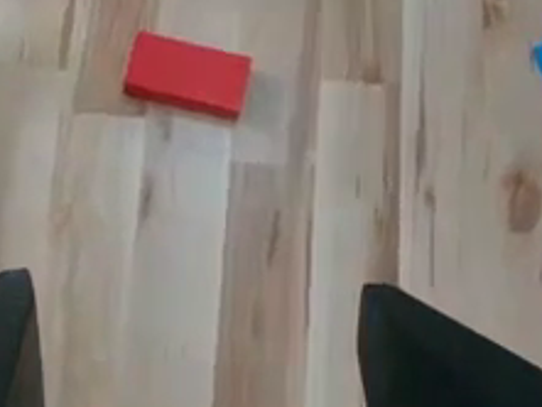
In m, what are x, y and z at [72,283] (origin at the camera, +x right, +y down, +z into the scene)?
(-0.096, 0.038, 0.376)

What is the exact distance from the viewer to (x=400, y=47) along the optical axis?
1.414 ft

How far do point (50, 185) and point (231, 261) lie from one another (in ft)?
0.32

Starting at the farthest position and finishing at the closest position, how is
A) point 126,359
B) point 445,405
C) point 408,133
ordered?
point 408,133
point 126,359
point 445,405

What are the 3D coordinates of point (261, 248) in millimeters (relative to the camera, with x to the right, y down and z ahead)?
(-6, 22, 395)

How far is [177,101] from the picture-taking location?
0.40 metres

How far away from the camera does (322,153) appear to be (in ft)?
1.35

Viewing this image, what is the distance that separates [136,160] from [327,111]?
0.10 metres

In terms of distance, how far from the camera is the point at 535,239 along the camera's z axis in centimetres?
41.8

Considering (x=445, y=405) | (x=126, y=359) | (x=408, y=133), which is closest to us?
(x=445, y=405)

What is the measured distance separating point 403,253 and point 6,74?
22.0 cm

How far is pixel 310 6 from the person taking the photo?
429 mm

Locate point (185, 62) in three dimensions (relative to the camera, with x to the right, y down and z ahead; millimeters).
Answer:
(-44, -71, 396)

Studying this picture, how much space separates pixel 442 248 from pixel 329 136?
0.08m

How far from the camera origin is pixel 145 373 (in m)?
0.37

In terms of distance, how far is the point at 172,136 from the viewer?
401 mm

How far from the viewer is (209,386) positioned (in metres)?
0.38

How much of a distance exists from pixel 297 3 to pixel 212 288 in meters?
0.16

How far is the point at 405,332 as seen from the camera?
90 millimetres

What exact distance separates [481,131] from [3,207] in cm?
24.8

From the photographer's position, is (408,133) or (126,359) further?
(408,133)

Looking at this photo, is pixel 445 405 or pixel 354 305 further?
pixel 354 305
